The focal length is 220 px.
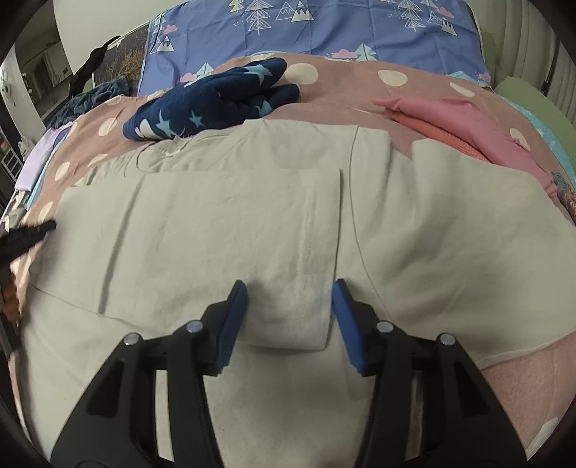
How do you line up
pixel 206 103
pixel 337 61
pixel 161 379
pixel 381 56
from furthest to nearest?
pixel 381 56
pixel 337 61
pixel 206 103
pixel 161 379

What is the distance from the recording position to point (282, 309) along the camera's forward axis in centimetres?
10.9

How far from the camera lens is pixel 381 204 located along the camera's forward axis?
129 mm

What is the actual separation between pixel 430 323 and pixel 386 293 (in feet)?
0.095

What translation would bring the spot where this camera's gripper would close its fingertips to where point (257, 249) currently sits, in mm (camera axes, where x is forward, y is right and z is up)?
(3, -20, 24)

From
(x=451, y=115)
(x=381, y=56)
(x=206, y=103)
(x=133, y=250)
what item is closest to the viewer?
(x=133, y=250)

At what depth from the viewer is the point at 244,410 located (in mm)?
80

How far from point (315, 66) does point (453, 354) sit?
51.2cm

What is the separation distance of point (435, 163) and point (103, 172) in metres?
0.404

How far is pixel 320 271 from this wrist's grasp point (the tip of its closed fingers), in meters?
0.025

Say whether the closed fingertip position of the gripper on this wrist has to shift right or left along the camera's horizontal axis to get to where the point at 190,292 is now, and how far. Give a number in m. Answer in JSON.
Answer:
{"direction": "left", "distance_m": 0.062}

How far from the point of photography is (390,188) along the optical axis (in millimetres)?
134

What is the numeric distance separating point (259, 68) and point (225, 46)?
597mm

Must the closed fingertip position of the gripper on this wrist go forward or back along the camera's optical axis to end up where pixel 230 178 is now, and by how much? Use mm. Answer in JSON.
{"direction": "forward", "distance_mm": 43}

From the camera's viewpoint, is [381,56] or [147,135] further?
[381,56]

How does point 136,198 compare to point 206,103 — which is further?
point 206,103

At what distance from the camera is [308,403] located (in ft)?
0.261

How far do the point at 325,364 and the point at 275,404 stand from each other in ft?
0.106

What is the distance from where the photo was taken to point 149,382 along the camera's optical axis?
0.054m

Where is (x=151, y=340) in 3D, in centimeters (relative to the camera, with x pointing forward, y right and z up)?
(7.0, -5.6, -4.5)

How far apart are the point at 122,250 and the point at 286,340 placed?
6.14 inches

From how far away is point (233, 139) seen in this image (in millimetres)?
207

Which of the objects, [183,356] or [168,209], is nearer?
[183,356]

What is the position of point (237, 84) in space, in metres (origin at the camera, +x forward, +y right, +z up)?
(0.254, -0.072, 0.201)

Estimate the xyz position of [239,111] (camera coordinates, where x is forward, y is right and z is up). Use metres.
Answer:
(0.264, -0.067, 0.160)

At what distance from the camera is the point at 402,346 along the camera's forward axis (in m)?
0.064

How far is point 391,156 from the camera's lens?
15.2 cm
